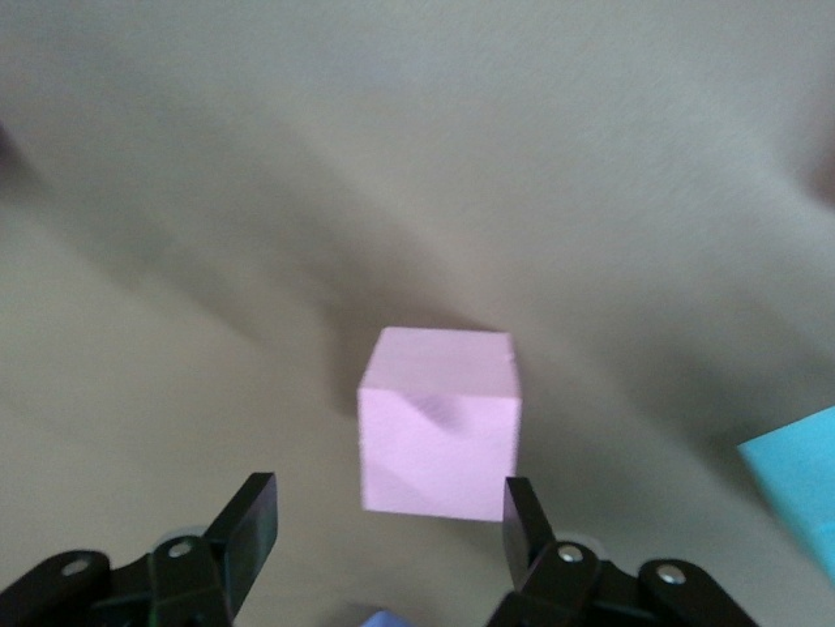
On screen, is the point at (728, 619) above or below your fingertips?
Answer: Below
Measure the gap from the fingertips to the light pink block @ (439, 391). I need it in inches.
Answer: 1.8 inches
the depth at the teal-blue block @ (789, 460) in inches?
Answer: 9.0 inches
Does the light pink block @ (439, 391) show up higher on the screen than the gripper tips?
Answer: Yes
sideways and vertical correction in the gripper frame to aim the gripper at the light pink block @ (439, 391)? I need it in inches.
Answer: Right by 0.7 inches, up by 1.3 inches
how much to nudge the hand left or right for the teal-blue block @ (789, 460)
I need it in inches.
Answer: Right by 7.0 inches
